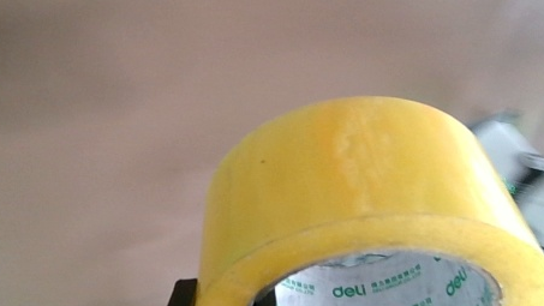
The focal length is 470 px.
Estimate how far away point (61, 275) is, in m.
0.616
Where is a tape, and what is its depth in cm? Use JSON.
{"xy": [366, 208], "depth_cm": 10.9}
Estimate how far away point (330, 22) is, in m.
0.569
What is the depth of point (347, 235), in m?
0.111
